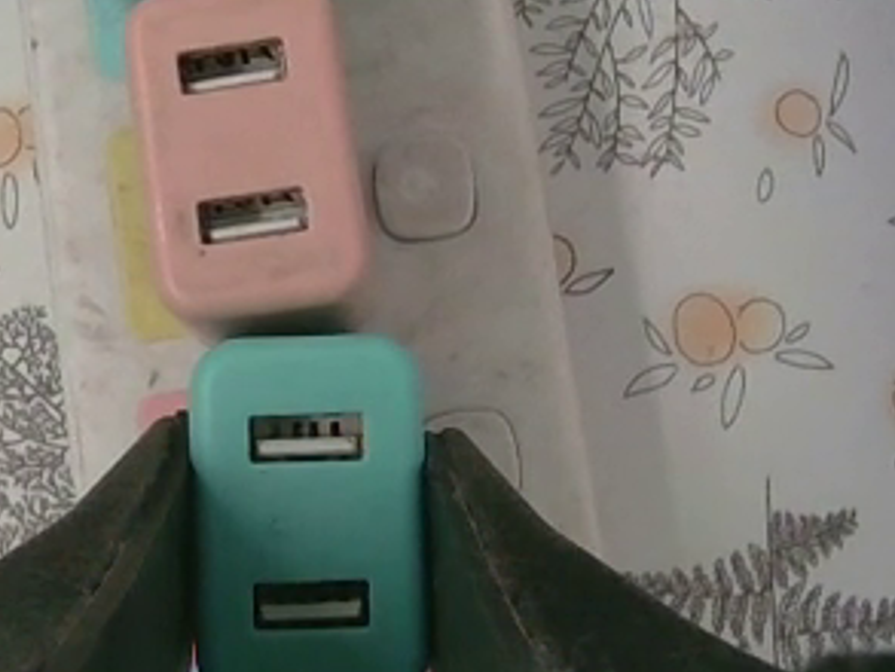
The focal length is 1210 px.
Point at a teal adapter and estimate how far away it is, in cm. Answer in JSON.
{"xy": [303, 423], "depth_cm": 12.9}
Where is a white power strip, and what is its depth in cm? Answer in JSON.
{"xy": [465, 285], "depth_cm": 18.4}
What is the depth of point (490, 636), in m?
0.082
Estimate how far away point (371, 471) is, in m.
0.126
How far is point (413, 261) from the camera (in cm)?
18.5
